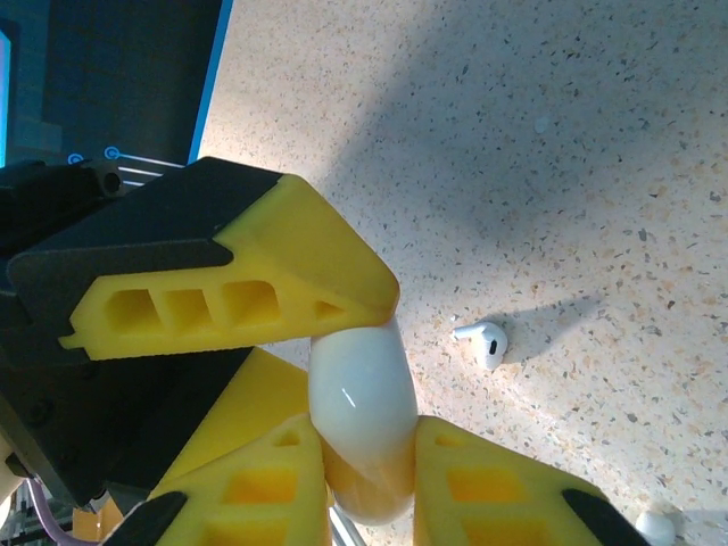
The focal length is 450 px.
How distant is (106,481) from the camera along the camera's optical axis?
4.54 inches

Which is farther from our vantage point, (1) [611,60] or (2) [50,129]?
(2) [50,129]

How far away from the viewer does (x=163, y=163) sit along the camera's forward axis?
0.633m

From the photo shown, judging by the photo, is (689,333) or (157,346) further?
(689,333)

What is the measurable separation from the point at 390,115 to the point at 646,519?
0.256m

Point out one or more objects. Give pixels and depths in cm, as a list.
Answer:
- earbud [486, 339]: 21.7 cm
- case [362, 398]: 8.2 cm
- table [546, 171]: 21.3 cm

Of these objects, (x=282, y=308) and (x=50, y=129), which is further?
(x=50, y=129)

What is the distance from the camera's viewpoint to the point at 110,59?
53.8 cm

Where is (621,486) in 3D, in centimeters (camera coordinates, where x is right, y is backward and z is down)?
(10.5, -18.2, 8.6)

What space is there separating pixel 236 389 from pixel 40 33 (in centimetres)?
56.9

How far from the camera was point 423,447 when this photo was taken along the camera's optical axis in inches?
3.02

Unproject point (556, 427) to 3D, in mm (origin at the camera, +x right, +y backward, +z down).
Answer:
(88, -204, 69)

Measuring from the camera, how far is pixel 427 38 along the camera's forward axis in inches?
10.88

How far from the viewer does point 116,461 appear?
0.411 ft

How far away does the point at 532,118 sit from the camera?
21.9 cm

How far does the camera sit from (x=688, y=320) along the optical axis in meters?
0.167

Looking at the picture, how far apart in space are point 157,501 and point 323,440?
1.18 inches

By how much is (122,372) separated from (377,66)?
10.53 inches
